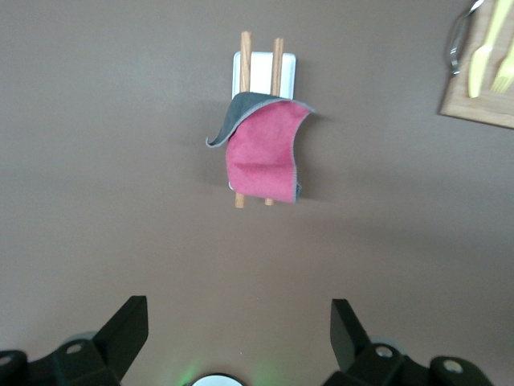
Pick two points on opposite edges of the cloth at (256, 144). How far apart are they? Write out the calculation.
Actual size ≈ 14.0 cm
Endpoints: (248, 194), (265, 94)
Apparent size = √((265 - 248)² + (194 - 94)²) = 101 px
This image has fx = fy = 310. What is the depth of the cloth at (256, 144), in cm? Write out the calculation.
Depth = focal length · actual size / apparent size = 310 · 14.0 / 101 = 43.0 cm
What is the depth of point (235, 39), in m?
0.534
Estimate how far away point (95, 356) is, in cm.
9.9
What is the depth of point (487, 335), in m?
0.619
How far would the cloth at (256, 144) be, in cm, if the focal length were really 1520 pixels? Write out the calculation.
Depth = focal length · actual size / apparent size = 1520 · 14.0 / 101 = 210.7 cm
